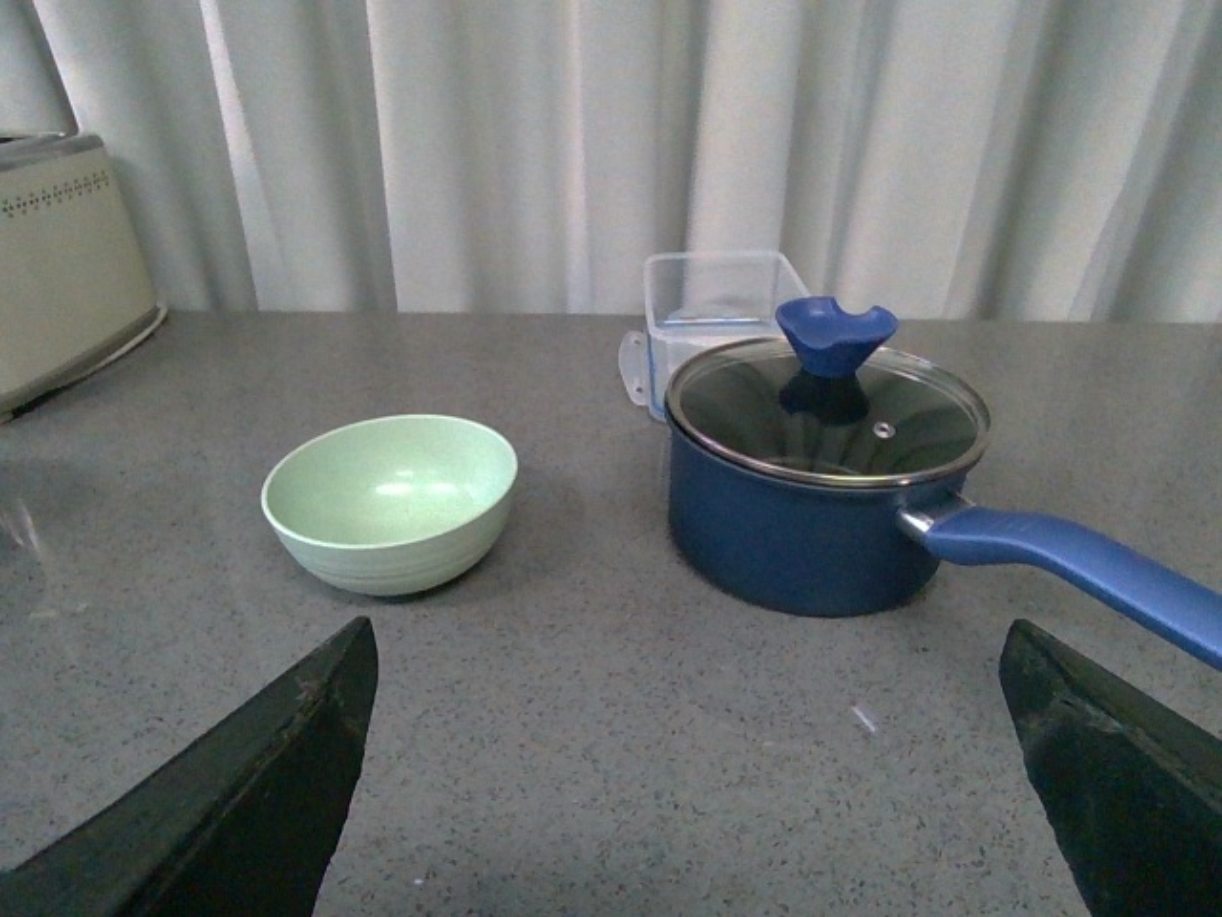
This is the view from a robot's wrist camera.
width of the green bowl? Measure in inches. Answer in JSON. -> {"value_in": 4.9}
